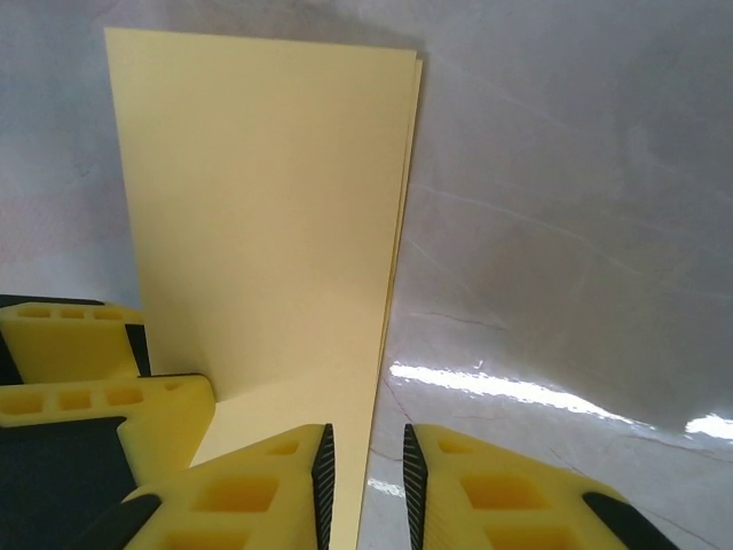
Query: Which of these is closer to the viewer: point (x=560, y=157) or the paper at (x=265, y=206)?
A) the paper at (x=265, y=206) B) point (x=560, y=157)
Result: B
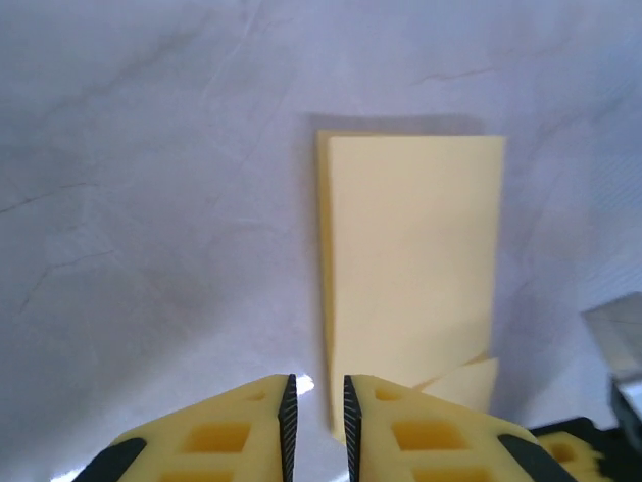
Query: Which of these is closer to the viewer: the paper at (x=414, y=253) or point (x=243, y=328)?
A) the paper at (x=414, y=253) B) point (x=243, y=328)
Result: B
